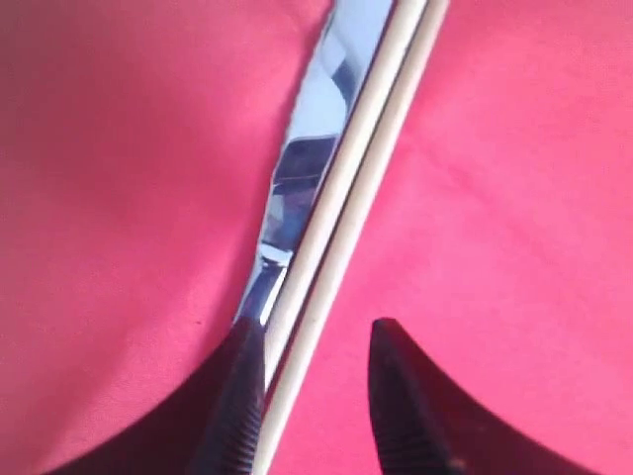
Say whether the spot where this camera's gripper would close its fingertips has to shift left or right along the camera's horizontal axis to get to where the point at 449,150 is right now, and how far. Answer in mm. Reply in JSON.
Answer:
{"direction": "right", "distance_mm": 39}

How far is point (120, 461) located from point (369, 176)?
10.1 cm

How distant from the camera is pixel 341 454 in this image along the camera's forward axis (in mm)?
157

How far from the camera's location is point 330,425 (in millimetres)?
156

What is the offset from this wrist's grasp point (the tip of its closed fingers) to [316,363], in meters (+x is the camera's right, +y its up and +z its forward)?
(-0.001, -0.012, 0.034)

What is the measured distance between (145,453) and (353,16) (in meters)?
0.124

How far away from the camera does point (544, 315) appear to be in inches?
5.92

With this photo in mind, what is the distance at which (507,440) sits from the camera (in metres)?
0.069

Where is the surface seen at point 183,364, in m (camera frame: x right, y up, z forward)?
(-0.041, -0.046, 0.154)

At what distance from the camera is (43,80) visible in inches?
5.70

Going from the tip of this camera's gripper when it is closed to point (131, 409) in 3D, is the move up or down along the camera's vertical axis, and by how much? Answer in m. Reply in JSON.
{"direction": "down", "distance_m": 0.027}

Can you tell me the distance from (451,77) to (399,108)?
19 millimetres

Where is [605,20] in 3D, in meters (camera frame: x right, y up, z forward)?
(0.085, 0.058, 0.143)

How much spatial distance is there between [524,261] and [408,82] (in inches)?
2.54

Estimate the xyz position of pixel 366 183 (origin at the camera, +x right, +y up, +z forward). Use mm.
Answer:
(15, 10, 144)

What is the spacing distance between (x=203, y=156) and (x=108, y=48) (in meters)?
0.041

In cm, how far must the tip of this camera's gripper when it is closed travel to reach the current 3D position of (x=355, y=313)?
3.4

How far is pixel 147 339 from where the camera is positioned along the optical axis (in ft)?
0.502

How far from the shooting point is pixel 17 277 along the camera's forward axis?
15.1 cm

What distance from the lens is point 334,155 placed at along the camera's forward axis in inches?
5.76

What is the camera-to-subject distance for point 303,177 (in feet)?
0.486
